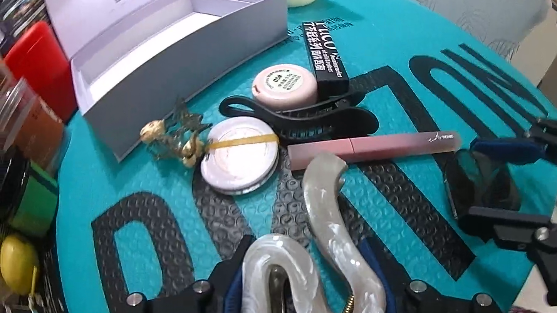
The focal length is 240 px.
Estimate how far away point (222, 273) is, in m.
0.082
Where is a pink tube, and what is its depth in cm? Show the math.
Position in the image: (370, 146)
Edge pixels: (373, 135), (376, 160)
Size in the image = √((376 - 373)² + (160 - 135)²) = 25 px
Real size ≈ 1.6 cm
Depth = focal length × real size / size in the image = 240 × 1.6 / 25 = 15.4 cm
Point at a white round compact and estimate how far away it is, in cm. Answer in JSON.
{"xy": [239, 161], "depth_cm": 13.9}
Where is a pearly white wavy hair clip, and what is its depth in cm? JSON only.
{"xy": [327, 250], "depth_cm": 9.1}
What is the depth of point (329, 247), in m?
0.091
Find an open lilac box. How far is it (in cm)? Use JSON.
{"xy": [173, 23], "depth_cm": 27.5}
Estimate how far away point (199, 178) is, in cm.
14.6
